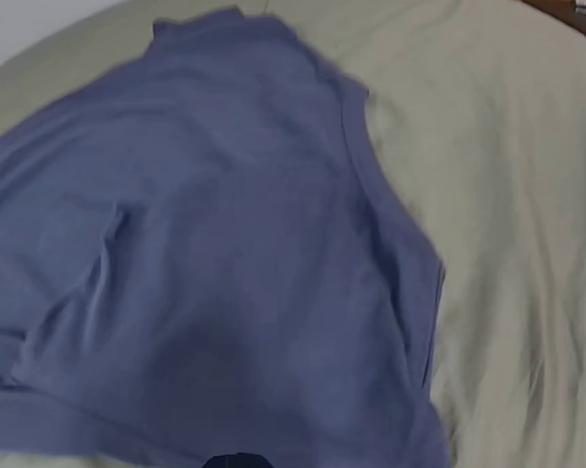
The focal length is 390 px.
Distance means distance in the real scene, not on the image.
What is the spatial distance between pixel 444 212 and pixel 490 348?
90 millimetres

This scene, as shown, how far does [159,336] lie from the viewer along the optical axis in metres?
0.20

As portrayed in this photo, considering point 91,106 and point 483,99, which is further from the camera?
point 91,106

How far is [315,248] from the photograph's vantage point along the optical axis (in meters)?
0.22

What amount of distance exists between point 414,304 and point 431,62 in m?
0.28

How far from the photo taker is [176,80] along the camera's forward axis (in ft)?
1.28

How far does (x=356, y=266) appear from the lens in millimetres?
212

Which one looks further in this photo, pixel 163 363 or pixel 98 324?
pixel 98 324

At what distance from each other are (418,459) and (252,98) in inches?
12.14

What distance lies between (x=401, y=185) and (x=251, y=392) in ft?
0.53

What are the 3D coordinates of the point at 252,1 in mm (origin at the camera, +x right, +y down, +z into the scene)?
(-52, -388, 572)

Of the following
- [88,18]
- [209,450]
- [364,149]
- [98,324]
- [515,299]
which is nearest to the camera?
[209,450]

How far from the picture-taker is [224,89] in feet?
1.20

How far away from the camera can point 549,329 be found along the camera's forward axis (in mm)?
171

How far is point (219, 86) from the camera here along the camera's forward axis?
0.37 m

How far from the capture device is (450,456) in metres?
0.14

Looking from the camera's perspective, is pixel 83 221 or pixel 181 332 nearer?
pixel 181 332

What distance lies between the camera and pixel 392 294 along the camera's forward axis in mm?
198

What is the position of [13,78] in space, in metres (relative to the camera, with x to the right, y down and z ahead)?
(-0.605, -0.386, 0.683)

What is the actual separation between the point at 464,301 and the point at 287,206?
12.2 centimetres

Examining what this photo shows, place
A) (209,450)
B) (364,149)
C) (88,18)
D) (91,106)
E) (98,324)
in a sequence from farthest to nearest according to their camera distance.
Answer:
1. (88,18)
2. (91,106)
3. (364,149)
4. (98,324)
5. (209,450)

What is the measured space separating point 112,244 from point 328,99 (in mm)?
210

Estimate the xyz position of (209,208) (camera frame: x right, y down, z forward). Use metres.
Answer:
(-0.057, -0.018, 0.261)
